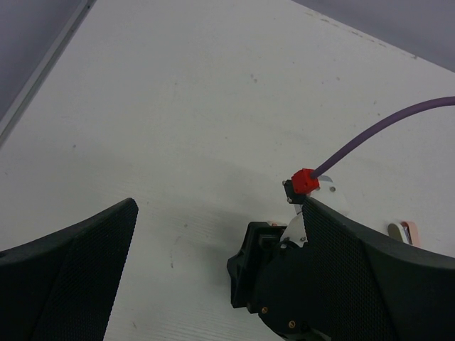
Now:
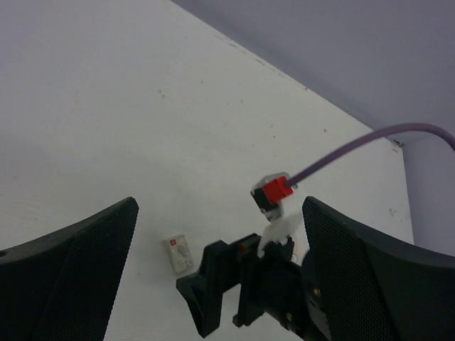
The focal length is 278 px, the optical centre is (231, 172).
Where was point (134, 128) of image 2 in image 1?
[229, 115]
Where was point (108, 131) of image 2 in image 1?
[205, 119]
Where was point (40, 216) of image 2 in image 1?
[150, 201]
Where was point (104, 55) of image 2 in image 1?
[197, 46]
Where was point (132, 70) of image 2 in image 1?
[224, 58]
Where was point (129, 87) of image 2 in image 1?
[222, 75]
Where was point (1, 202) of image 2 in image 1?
[120, 187]
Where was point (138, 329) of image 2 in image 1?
[243, 316]
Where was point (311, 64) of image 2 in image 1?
[422, 25]
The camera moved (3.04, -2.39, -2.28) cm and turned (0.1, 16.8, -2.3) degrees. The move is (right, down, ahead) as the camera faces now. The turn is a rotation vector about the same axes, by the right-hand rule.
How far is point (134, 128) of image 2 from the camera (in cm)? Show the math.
Same point in image 1: (229, 115)
Lens distortion: small
Without the rotation = (229, 115) rotated by (-0.1, -16.8, 2.3) degrees = (147, 111)
Disparity in y = 111 − 128 = -17 px
Pixels from centre = 111 − 172 = -61 px
Depth = (focal length × move down − pixels from centre × move ahead) ÷ disparity = (278 × (-2.39) − (-61) × (-2.28)) ÷ (-17) = (-664.42 − 139.08) ÷ (-17) = -803.5 ÷ (-17) = 47.3 cm
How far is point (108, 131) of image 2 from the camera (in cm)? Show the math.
Same point in image 1: (205, 119)
Lens distortion: small
Without the rotation = (205, 119) rotated by (-0.1, -16.8, 2.3) degrees = (120, 113)
Disparity in y = 113 − 131 = -18 px
Pixels from centre = 113 − 172 = -59 px
Depth = (focal length × move down − pixels from centre × move ahead) ÷ disparity = (278 × (-2.39) − (-59) × (-2.28)) ÷ (-18) = (-664.42 − 134.52) ÷ (-18) = -798.94 ÷ (-18) = 44.4 cm
